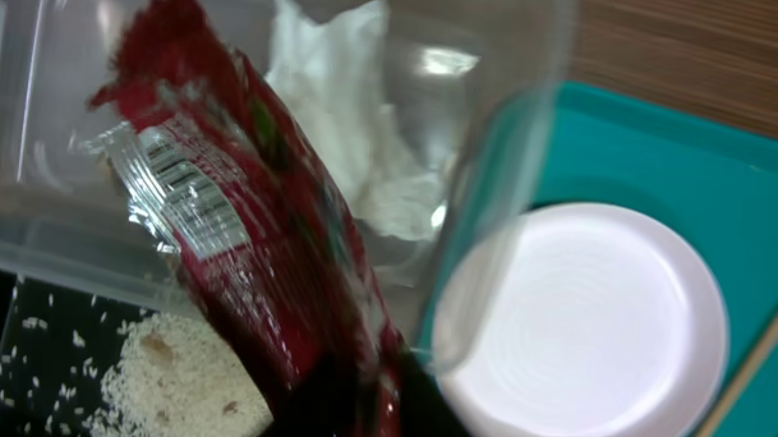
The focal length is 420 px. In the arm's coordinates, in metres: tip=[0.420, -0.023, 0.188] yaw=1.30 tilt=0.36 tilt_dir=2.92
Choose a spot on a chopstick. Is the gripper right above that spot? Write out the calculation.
Chopstick: pixel (759, 353)
Going straight down, the gripper lands at: (374, 246)
Error right in the picture ≈ 0.270 m
Error up in the picture ≈ -0.075 m
Picture right, in the arm's axes = (cos(yaw), sin(yaw)) = (cos(1.30), sin(1.30)) = (0.267, 0.964)
Picture up, in the arm's axes = (-sin(yaw), cos(yaw)) = (-0.964, 0.267)
Move = error right × picture right + error up × picture up = 0.270 × (0.267, 0.964) + (-0.075) × (-0.964, 0.267) = (0.144, 0.240) m
Goal = tip + move = (0.420, -0.023) + (0.144, 0.240) = (0.564, 0.217) m
Distance to move = √(0.144² + 0.240²) = 0.280 m
Lined up (within 0.02 m)? 0.280 ≥ 0.02, so no
